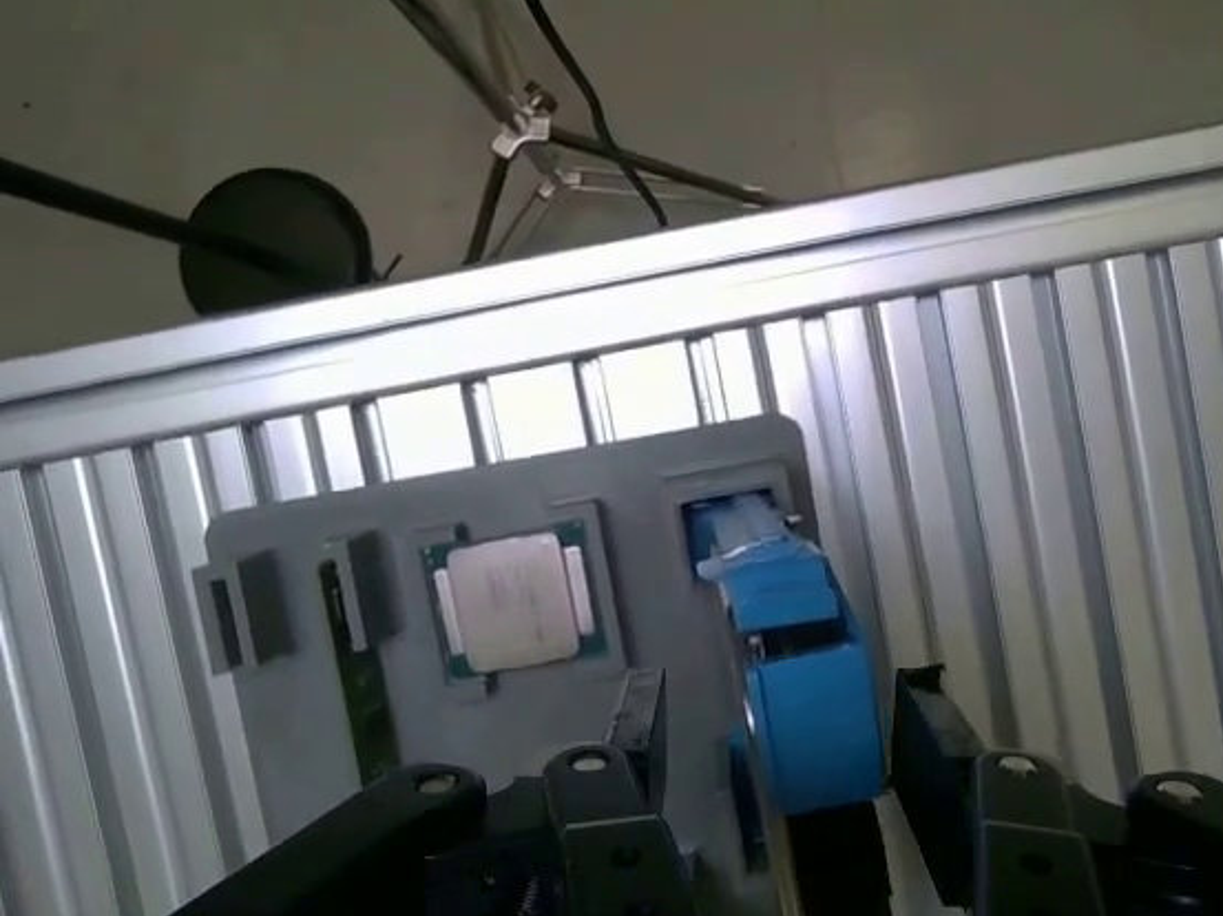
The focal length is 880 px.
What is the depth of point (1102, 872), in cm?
10.1
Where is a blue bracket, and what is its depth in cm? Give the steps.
Position in the image: (808, 673)
Endpoints: (744, 664), (858, 627)
Span in the image = √((858 − 744)² + (664 − 627)²) = 120 px
Physical span ≈ 2.1 cm
Depth = focal length × physical span ÷ span in the image = 880 × 2.1 ÷ 120 = 15.4 cm
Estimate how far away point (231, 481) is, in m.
0.306
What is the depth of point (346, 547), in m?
0.278
